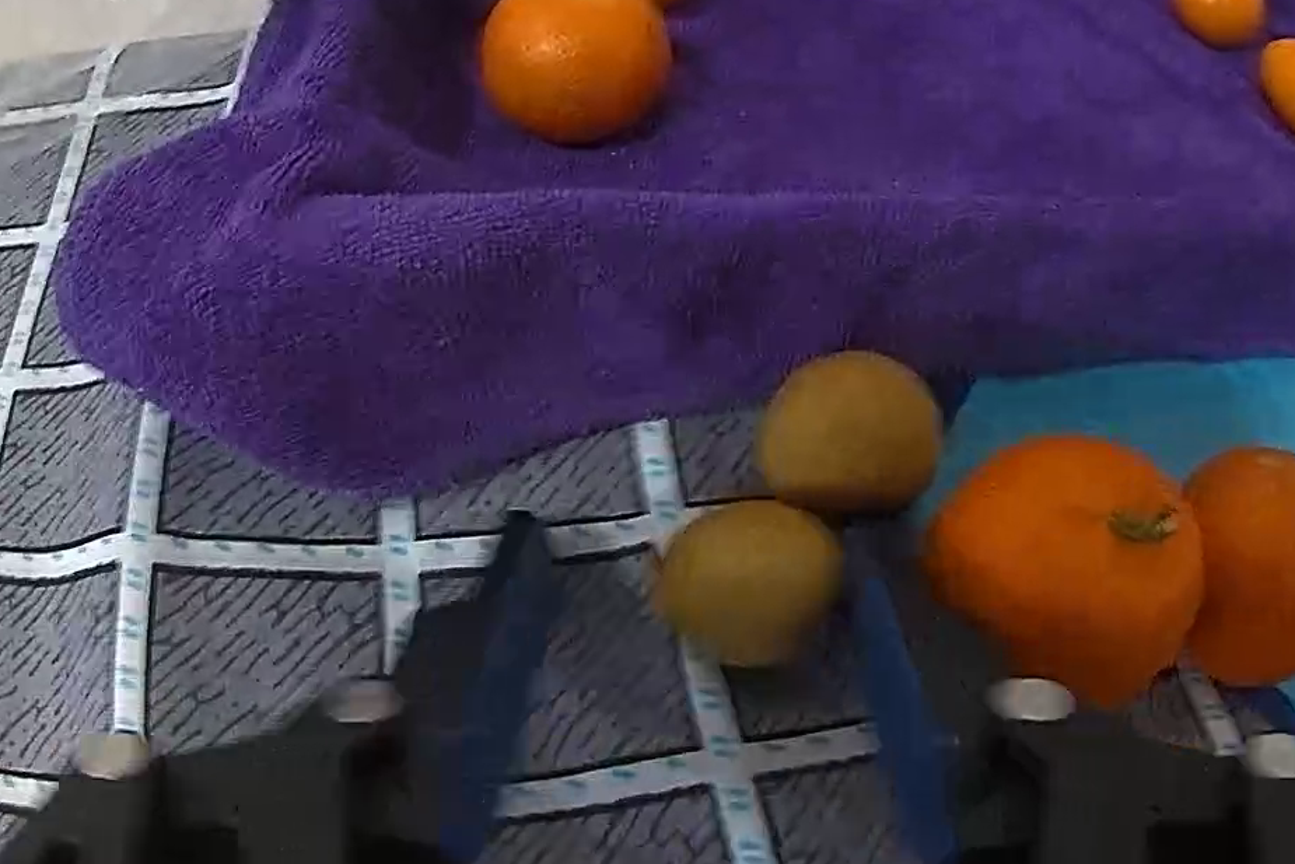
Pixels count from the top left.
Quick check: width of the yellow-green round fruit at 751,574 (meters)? approx. 0.02 meters
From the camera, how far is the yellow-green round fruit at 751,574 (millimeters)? approx. 107 millimeters
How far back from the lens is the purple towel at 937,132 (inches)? approx. 8 inches
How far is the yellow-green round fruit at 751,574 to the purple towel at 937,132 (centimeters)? approx. 13 centimeters
